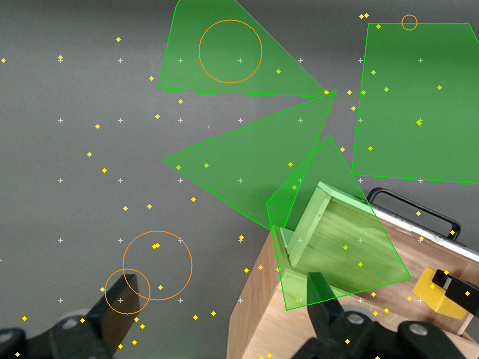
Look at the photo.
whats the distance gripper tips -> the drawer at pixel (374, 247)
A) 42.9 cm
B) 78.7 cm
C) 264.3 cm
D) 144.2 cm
A)
